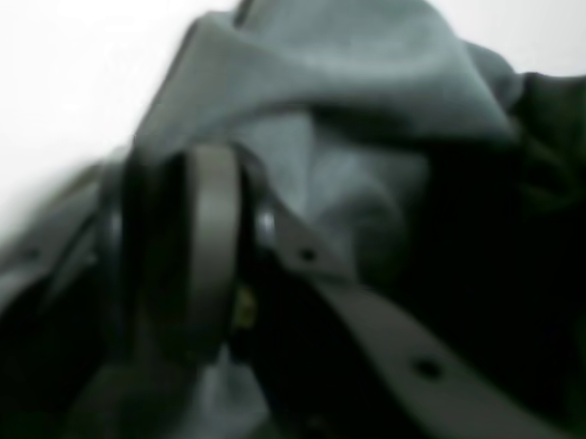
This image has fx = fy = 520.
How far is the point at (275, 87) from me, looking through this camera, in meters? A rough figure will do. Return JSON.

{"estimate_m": 0.12}

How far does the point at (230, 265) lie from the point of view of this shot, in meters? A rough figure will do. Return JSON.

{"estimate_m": 0.09}

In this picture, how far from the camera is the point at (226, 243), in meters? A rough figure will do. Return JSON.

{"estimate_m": 0.09}

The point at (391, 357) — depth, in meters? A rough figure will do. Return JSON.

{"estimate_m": 0.07}

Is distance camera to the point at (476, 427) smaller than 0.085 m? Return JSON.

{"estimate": true}

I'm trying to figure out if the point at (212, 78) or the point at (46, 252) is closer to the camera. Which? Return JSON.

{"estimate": "point at (46, 252)"}

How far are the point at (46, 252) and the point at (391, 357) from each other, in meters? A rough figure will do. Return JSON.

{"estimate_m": 0.05}

